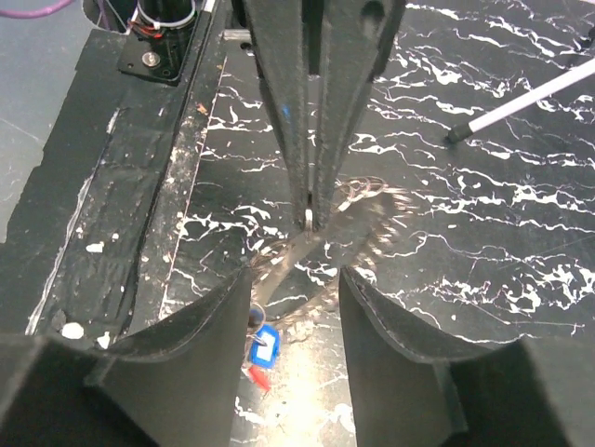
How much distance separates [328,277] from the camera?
36.8 cm

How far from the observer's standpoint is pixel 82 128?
0.381 metres

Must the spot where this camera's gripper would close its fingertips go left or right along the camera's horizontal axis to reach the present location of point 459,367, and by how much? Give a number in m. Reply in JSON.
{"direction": "right", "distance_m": 0.020}

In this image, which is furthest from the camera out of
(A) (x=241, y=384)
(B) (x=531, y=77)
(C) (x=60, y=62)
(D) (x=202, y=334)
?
(B) (x=531, y=77)

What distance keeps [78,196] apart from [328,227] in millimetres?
252

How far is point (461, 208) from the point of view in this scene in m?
0.423

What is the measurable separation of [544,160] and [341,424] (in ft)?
1.353

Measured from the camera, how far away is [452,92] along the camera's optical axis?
0.484 metres

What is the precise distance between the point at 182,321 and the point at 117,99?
39.1 cm

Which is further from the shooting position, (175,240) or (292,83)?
(175,240)

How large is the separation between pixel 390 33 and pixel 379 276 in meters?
0.268

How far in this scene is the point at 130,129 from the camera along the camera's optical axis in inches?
15.44

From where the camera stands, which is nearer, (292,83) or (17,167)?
(292,83)

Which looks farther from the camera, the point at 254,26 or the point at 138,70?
the point at 138,70

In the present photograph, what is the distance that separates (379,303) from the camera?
0.104 m

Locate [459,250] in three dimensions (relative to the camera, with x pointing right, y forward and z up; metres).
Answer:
(0.180, 0.403, -0.026)

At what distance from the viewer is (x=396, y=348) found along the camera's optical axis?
0.226ft

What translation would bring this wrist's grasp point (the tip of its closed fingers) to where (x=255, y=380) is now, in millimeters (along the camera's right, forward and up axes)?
(-36, 172, -115)

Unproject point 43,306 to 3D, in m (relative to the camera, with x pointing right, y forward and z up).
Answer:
(-0.224, 0.317, -0.070)

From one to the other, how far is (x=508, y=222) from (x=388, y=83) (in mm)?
227

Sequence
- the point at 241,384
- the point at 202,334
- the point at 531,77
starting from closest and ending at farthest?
1. the point at 202,334
2. the point at 241,384
3. the point at 531,77

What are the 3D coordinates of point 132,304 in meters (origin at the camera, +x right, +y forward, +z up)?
(-0.153, 0.335, -0.071)

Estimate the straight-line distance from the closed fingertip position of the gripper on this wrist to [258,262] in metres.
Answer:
0.217

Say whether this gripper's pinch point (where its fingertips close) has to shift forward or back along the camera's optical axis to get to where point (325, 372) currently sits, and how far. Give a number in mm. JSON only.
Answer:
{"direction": "forward", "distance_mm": 187}

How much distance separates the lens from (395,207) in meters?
0.409

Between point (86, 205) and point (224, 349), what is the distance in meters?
0.337

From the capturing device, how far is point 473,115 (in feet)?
1.564
